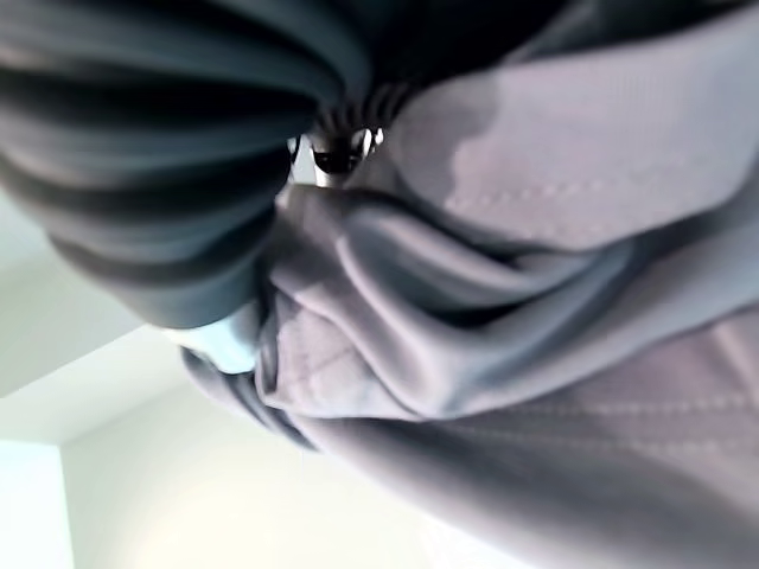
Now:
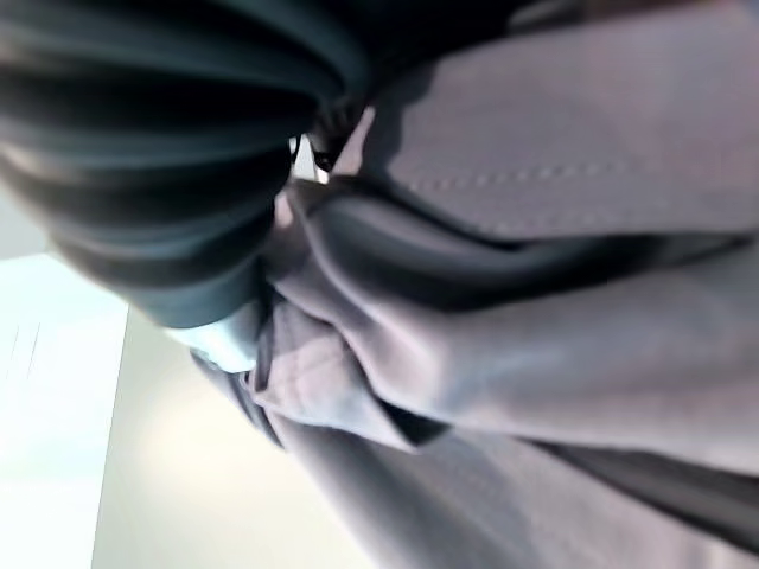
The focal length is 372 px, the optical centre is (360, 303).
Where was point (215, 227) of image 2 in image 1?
on the gripper
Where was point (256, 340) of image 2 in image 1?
moved
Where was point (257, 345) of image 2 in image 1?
moved
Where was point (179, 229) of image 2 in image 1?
on the gripper
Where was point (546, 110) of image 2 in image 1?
out of view
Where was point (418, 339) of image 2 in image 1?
moved
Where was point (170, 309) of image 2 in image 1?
on the gripper
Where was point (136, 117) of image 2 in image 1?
on the gripper
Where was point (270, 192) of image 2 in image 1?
on the gripper
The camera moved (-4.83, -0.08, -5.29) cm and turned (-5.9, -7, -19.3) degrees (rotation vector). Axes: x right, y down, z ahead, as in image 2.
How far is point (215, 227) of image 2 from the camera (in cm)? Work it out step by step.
In image 1: it moves with the camera, so can't triangulate
Estimated depth ≈ 6.4 cm
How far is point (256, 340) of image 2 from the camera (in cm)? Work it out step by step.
In image 1: it moved, so can't triangulate
Estimated depth ≈ 10.0 cm
